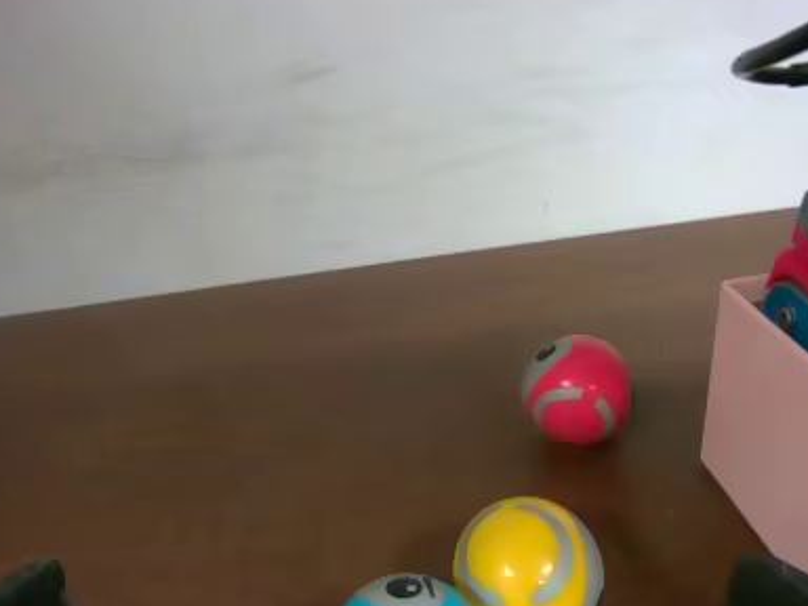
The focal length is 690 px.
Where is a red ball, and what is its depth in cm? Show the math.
Location: (575, 384)
Endpoints: (522, 389), (630, 389)
Apparent span = 630 - 522 = 108 px
Real span ~ 5.5 cm
Depth = focal length * real span / apparent span = 690 * 5.5 / 108 = 35.1 cm
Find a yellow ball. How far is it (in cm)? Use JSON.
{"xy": [527, 552], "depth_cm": 25.0}
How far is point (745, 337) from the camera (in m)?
0.290
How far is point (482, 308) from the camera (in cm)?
52.8
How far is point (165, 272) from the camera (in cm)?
61.6
